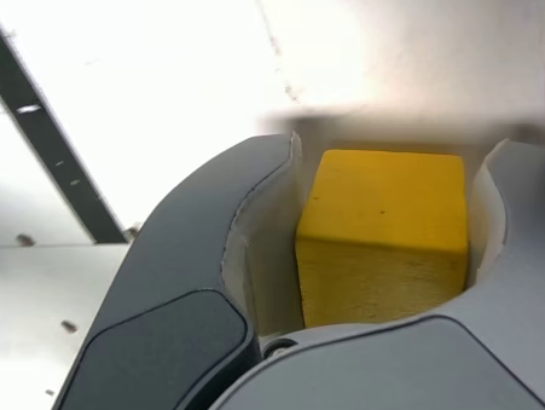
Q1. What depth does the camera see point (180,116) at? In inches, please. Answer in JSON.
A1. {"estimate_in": 6.4}

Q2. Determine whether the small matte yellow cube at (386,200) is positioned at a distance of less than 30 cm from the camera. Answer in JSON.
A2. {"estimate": true}

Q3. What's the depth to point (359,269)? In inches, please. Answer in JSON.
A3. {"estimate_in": 4.5}

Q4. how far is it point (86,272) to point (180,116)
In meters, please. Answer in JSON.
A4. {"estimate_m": 0.115}

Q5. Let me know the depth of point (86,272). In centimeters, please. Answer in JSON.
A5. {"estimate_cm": 23.7}

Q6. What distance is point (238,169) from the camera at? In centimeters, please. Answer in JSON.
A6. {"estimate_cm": 10.4}

